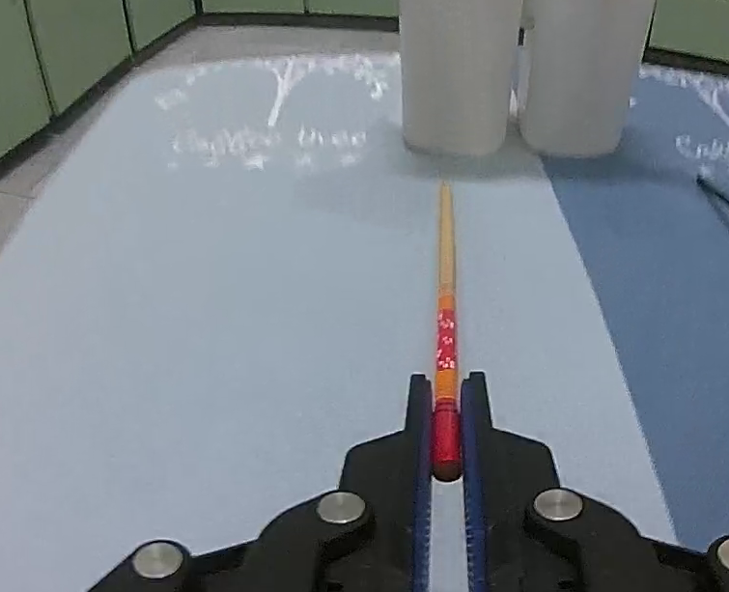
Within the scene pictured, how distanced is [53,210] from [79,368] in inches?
5.56

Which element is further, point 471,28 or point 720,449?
point 471,28

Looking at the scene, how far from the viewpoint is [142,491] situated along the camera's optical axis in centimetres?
20.0

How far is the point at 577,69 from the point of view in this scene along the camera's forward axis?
30.7 centimetres

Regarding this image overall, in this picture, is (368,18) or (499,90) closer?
(499,90)

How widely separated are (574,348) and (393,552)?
0.184m

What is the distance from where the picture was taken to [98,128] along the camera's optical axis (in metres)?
0.405

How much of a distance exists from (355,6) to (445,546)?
2.043m

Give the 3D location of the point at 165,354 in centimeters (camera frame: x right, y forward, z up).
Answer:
(-8.7, 24.7, -2.7)

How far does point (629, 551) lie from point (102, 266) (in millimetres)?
287

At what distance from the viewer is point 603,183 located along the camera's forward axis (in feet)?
1.074

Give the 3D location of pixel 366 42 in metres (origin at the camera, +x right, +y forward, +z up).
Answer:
(-0.009, 1.860, 0.843)

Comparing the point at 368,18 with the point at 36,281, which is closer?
the point at 36,281

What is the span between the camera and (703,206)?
30.7cm

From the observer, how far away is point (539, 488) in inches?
3.46

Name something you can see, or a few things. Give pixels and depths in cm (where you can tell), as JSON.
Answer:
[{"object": "red-and-wood chopstick", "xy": [446, 277]}, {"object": "light blue mat", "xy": [135, 335], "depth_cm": 25.6}]

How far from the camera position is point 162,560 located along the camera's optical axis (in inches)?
2.83

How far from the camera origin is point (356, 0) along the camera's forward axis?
1887 mm
